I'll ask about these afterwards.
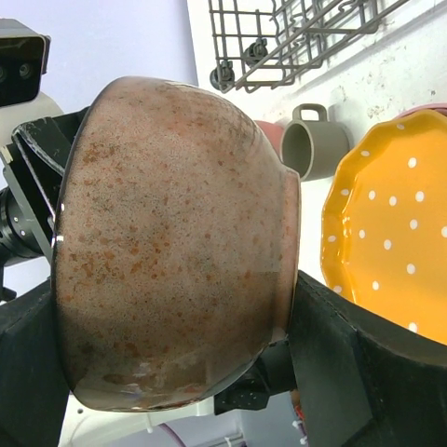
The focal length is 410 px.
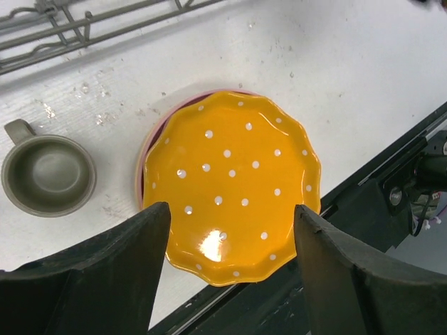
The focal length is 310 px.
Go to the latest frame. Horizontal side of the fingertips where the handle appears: left
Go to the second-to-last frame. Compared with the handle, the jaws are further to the left in the image.
